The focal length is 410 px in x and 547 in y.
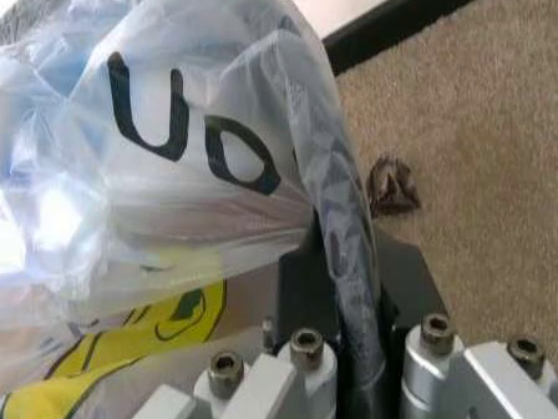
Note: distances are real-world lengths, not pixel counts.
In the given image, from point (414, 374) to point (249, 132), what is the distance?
6.5cm

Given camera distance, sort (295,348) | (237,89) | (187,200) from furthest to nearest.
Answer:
(187,200), (237,89), (295,348)

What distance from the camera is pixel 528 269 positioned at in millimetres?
355

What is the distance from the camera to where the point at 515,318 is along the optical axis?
0.351 m

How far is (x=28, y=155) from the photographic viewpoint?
0.460 ft

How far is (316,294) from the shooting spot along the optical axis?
9.9cm

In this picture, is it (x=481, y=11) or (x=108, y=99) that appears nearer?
(x=108, y=99)

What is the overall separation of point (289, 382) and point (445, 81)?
17.32 inches

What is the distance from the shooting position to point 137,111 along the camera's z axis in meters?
0.123

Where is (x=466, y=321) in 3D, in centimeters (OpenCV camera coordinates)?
(17.9, 8.0, 37.4)

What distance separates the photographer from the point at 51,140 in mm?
137

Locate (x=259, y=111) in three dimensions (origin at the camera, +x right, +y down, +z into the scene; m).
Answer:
(-0.005, -0.020, 0.112)

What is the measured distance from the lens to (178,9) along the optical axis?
11.3 cm

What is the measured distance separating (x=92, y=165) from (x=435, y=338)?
0.111 metres

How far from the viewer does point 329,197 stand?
0.095 meters

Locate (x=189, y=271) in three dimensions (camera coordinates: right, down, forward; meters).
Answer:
(-0.031, 0.016, 0.142)

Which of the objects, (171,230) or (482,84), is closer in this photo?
(171,230)

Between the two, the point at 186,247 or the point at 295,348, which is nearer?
the point at 295,348

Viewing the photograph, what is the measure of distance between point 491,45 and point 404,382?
0.427 meters

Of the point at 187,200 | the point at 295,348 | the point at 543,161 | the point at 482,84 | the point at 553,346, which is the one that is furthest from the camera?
the point at 482,84

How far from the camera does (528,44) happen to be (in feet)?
1.332

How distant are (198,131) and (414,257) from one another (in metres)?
0.068
